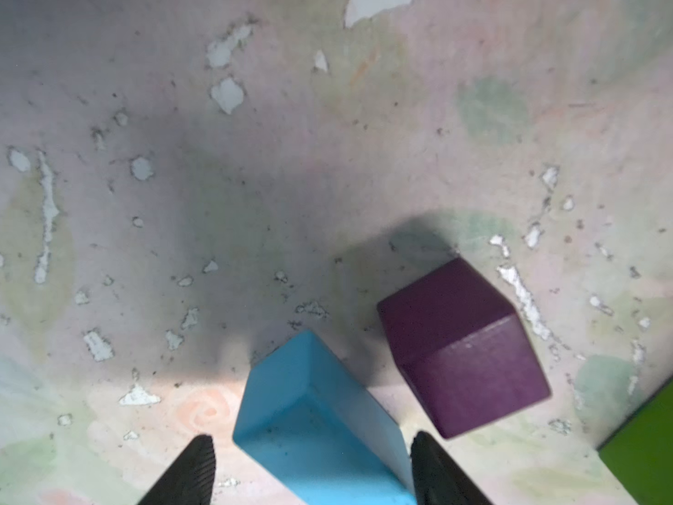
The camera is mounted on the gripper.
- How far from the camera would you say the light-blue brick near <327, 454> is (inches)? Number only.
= 3.4
